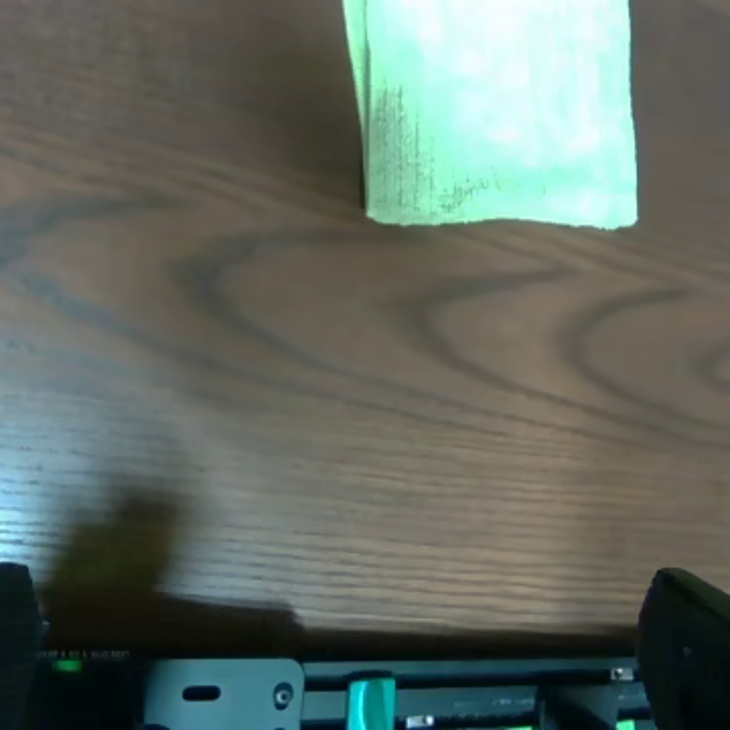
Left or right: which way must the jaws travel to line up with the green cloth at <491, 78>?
right
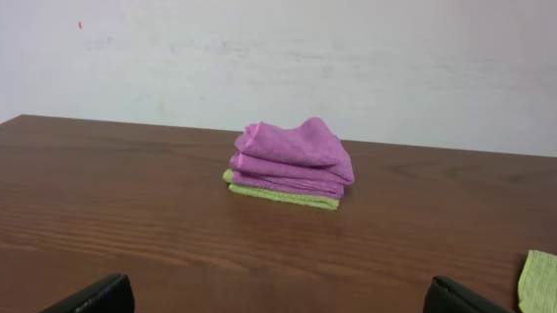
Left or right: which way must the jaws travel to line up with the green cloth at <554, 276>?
right
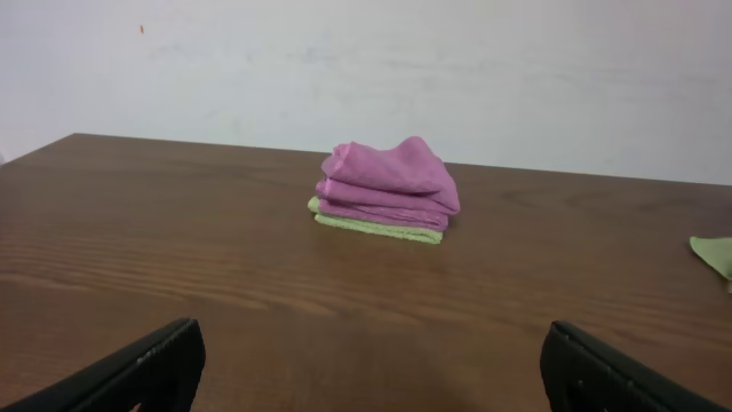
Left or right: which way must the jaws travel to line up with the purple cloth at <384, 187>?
right
